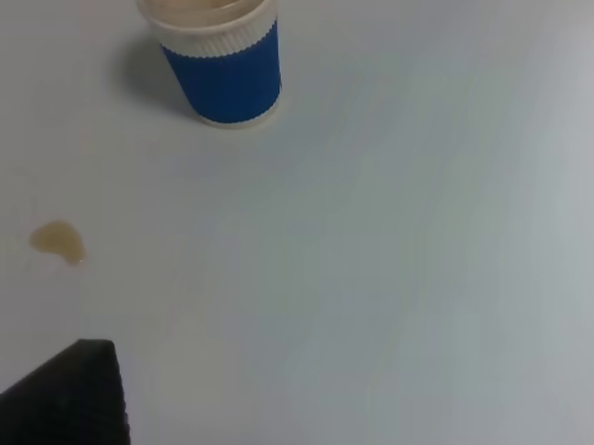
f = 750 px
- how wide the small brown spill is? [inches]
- 0.7 inches
